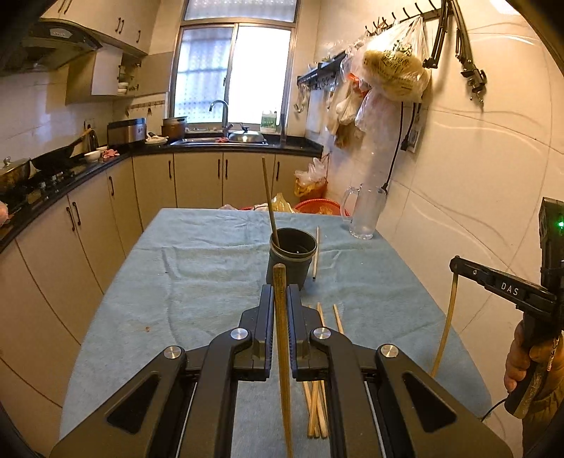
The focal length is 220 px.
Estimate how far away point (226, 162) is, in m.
1.44
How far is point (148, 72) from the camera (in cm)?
130.0
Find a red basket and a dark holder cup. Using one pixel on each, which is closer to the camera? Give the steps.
Red basket: at (314, 205), depth ~ 111.1 cm
Dark holder cup: at (298, 245), depth ~ 40.5 cm
Compare the depths: 40.5 < 111.1
Answer: dark holder cup
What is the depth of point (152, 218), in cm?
155.4
